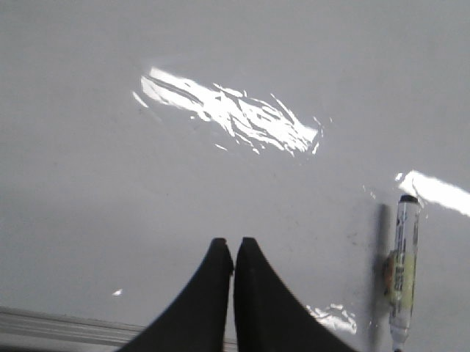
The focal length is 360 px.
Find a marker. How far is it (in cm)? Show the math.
Location: (402, 257)
Edges: (392, 272), (415, 274)
Apparent size = sqrt((415 - 392)**2 + (274 - 272)**2) = 23 px
True size ~ 1.8 cm
Distance = focal length * true size / apparent size = 360 * 1.8 / 23 = 28.2 cm
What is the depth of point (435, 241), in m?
0.331
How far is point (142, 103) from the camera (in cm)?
24.1
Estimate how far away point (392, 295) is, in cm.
28.7
